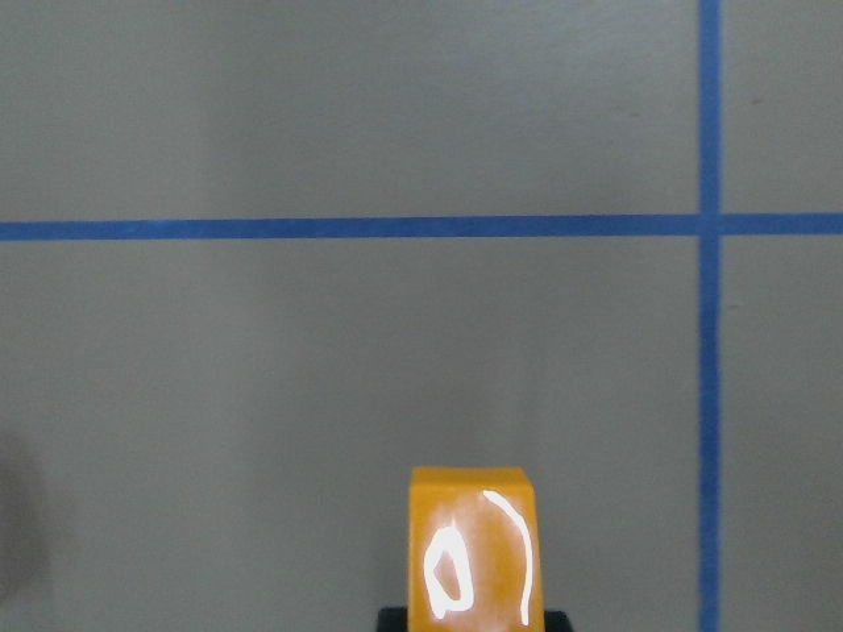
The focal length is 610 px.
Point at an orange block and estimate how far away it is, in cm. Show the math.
Position in the image: (476, 572)
Edges: (410, 549), (538, 549)
Apparent span = 538 − 410 = 128 px
Real span ≈ 3.1 cm
Distance = focal length × real span / apparent span = 610 × 3.1 / 128 = 14.8 cm
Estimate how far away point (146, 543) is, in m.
0.313
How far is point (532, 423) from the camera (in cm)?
29.2
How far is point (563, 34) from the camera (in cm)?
28.5
